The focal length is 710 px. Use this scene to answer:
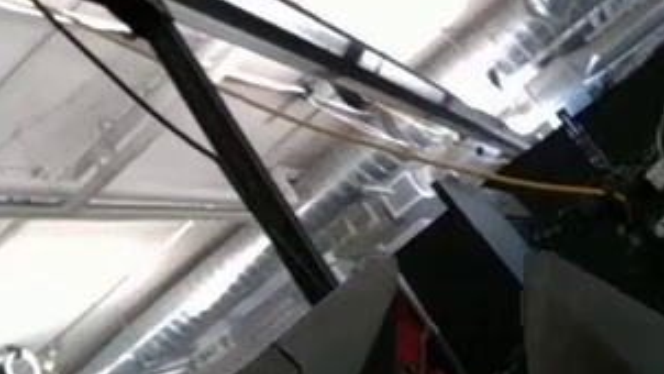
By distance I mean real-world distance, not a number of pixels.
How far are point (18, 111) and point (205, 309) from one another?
6.955ft

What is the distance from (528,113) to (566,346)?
5.108 meters

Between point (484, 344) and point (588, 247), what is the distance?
112.7 cm

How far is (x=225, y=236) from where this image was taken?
5.100 metres

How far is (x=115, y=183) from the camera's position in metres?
3.823

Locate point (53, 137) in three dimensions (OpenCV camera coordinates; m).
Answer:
(-1.251, -0.226, 3.342)

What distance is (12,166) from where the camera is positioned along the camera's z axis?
333.1 centimetres

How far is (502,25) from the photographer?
4519mm

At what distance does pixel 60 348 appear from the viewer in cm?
504.1

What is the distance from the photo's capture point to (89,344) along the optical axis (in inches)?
199.47

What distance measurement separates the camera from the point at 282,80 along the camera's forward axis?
369.3cm

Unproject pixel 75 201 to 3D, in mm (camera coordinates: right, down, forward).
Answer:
(-1235, 67, 3590)

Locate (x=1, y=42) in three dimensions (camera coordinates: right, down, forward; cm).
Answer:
(-122.0, -53.6, 273.5)

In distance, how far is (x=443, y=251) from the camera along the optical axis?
2.932 m

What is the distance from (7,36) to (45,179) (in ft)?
3.224

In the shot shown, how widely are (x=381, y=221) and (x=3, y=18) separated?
9.741 ft

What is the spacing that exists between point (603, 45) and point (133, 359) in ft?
12.705

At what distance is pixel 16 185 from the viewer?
11.258 feet
